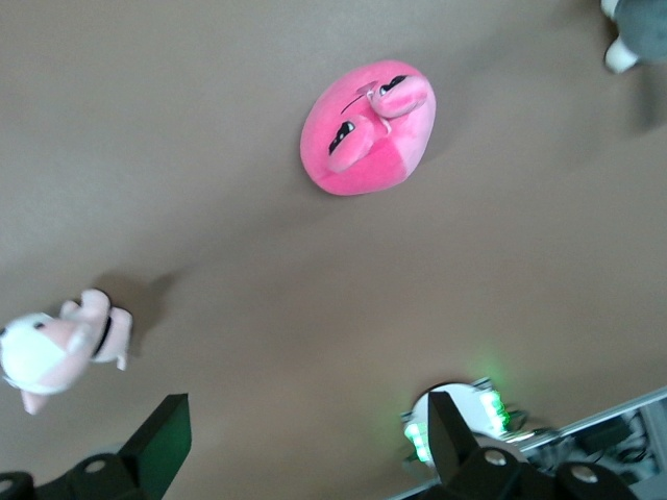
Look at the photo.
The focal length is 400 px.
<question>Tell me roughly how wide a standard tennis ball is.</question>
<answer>A standard tennis ball is about 6.7 centimetres across.</answer>
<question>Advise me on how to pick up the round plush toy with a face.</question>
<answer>Close the gripper gently around its sides, since it looks soft and will squash a little.</answer>
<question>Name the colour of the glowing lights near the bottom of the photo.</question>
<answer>Bright green</answer>
<question>Tell me the distance from the viewpoint to pixel [232, 343]. Use inches.</question>
<answer>28.4 inches</answer>
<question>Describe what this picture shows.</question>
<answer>Several soft toys lie scattered on a plain floor, with dark gripper fingers and some equipment with glowing lights along the bottom edge.</answer>
<question>Judging from the image, how far is the round hot-pink blob @ [368, 129] from pixel [232, 343] (inches)?</question>
<answer>18.7 inches</answer>
<question>What's the distance to pixel [211, 186] from the camera position (inches)?</question>
<answer>24.3 inches</answer>
